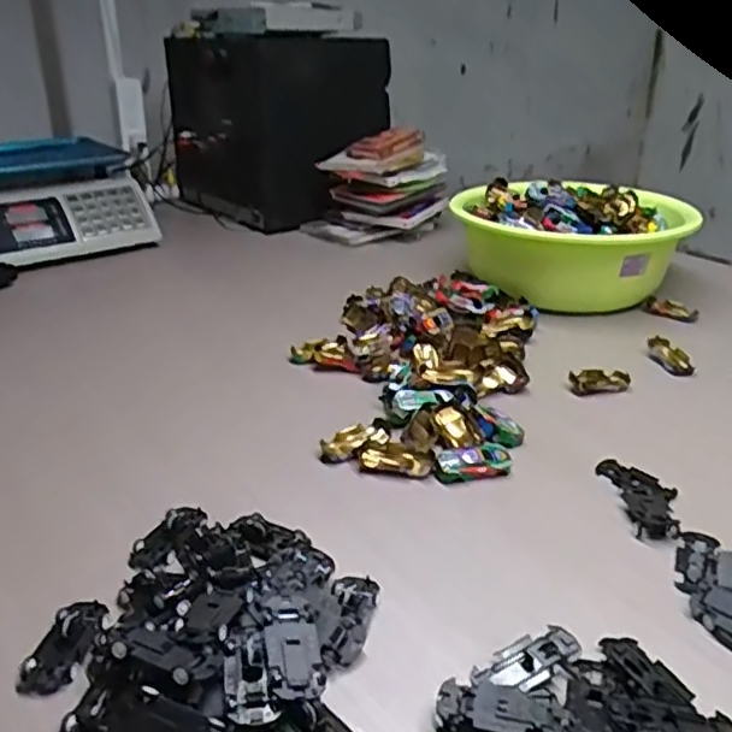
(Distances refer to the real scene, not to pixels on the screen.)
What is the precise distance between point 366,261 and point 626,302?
46.7 centimetres

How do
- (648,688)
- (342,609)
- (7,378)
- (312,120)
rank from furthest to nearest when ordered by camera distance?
(312,120) > (7,378) > (342,609) > (648,688)

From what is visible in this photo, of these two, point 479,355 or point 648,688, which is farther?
point 479,355

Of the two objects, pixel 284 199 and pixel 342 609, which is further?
pixel 284 199

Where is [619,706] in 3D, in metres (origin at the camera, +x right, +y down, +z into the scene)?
(0.132, 0.177, 0.379)

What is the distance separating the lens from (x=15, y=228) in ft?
3.553

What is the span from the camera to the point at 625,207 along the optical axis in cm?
93.7

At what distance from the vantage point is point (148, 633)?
41.4 centimetres

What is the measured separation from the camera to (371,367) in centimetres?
77.3

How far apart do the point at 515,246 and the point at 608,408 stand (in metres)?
0.277

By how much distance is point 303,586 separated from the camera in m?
0.443

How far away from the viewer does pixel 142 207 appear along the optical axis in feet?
4.064

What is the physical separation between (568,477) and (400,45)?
1.877 meters

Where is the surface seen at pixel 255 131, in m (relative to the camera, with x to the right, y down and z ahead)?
(-0.187, -0.398, 1.237)

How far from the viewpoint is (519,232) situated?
34.64 inches

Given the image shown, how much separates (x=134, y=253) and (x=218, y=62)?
340 mm

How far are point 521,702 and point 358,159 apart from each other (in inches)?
37.79

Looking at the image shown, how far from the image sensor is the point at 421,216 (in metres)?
1.230

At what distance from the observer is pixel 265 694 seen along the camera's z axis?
384 millimetres

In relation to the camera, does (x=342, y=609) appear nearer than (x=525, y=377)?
Yes

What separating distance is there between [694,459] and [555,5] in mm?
2235

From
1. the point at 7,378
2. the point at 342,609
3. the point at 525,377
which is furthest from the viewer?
the point at 7,378

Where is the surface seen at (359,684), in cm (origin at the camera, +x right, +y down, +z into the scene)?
(-0.4, 18.5, 42.2)
